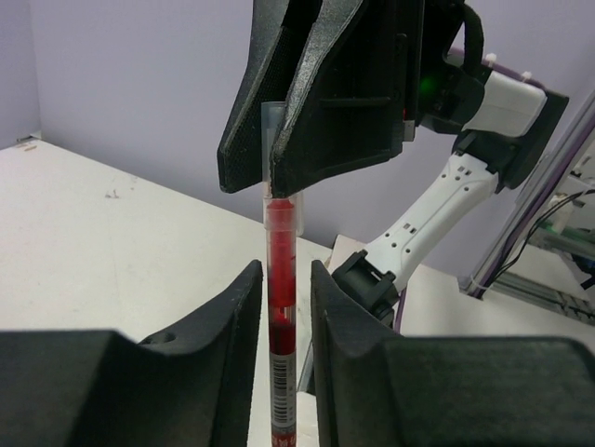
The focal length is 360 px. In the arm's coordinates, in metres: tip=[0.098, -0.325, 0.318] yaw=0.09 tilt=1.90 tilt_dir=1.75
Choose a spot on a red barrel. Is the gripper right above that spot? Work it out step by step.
Red barrel: at (280, 279)
Spot straight below the gripper: (283, 286)
Gap right in the image ≈ -0.004 m
Gap up in the image ≈ -0.024 m
Image right, in the arm's axes = (cos(yaw), sin(yaw)) = (cos(0.09), sin(0.09)) = (0.996, 0.090)
Image up, in the arm's axes = (-sin(yaw), cos(yaw)) = (-0.090, 0.996)
Move = gap right × image right + gap up × image up = -0.004 × (0.996, 0.090) + (-0.024) × (-0.090, 0.996) = (-0.002, -0.024) m
Goal = tip + move = (0.098, -0.325) + (-0.002, -0.024) = (0.096, -0.349) m
Length of the move = √((-0.002)² + (-0.024)²) = 0.024 m
Lined up (within 0.02 m)? 0.024 ≥ 0.02, so no
